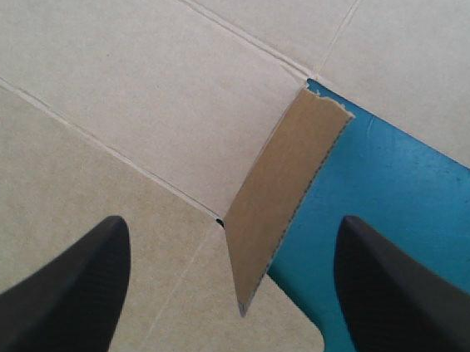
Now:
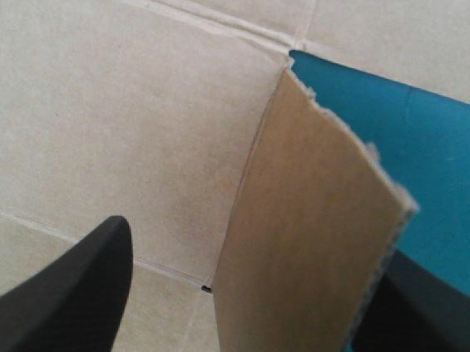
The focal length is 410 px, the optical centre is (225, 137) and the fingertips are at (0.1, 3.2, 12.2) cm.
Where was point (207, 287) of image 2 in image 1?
[220, 220]
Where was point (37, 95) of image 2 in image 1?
[149, 72]
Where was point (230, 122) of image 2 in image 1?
[262, 113]
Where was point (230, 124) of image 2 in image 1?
[262, 114]
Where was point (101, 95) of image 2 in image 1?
[189, 81]
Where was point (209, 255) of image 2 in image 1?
[227, 197]
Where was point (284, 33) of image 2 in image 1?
[307, 68]
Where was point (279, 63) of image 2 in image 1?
[300, 84]
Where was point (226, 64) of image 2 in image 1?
[269, 78]
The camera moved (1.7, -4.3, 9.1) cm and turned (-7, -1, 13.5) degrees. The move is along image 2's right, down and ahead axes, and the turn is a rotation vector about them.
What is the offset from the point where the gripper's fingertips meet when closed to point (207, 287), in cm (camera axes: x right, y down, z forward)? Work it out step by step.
In image 1: (220, 220)
Lens distortion: small
With the camera's turn undone = (220, 220) rotated by (7, 1, -13.5) degrees = (240, 167)
Shift in y = 167 - 287 = -120 px
Pixels from centre = 167 - 137 = 30 px
Depth = (focal length * move down - pixels from centre * move ahead) / shift = (410 * (-4.3) - 30 * 9.1) / (-120) = (-1763 - 273) / (-120) = -2036 / (-120) = 17.0 cm
Right of the camera = (x - centre x) * depth / focal length = (207 - 225) * 17.0 / 410 = -0.7 cm
Down from the camera = (y - centre y) * depth / focal length = (287 - 137) * 17.0 / 410 = 6.2 cm
From the fingertips = (right, down, depth) - fingertips = (-0.7, 6.2, 17.0) - (0.1, 3.2, 12.2) = (-0.8, 3.0, 4.8) cm
If I closed now, would that point be between the fingertips? no
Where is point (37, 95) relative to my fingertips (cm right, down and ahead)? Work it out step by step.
In image 1: (149, 72)
Lens distortion: small
With the camera's turn undone = (149, 72) rotated by (7, 1, -13.5) degrees = (135, 40)
Shift in x = 135 - 37 = 98 px
Pixels from centre = 135 - 225 = -90 px
Depth = (focal length * move right - pixels from centre * move ahead) / shift = (410 * 1.7 - (-90) * 9.1) / 98 = (697 - (-819)) / 98 = 1516 / 98 = 15.5 cm
Right of the camera = (x - centre x) * depth / focal length = (37 - 225) * 15.5 / 410 = -7.1 cm
Down from the camera = (y - centre y) * depth / focal length = (95 - 137) * 15.5 / 410 = -1.6 cm
From the fingertips = (right, down, depth) - fingertips = (-7.1, -1.6, 15.5) - (0.1, 3.2, 12.2) = (-7.2, -4.8, 3.3) cm
If I closed now, would that point be between the fingertips? no
